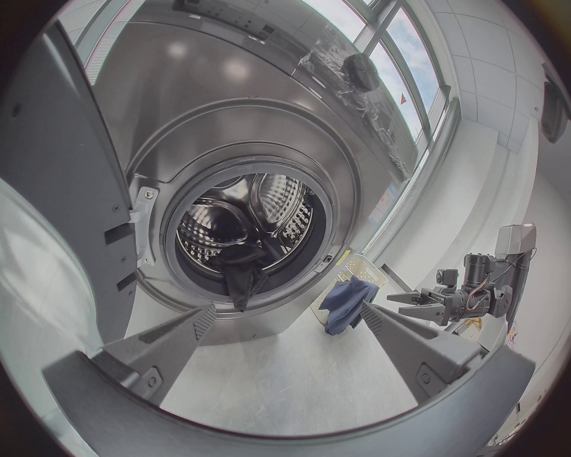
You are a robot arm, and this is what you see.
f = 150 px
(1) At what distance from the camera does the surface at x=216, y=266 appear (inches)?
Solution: 15.0 in
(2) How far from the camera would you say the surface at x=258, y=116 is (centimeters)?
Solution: 15.4 cm
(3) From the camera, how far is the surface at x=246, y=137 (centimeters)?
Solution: 16.5 cm
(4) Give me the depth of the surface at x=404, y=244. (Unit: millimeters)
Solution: 1820 mm
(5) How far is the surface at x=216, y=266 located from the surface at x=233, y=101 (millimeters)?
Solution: 365 mm
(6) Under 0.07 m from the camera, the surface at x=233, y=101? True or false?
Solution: False
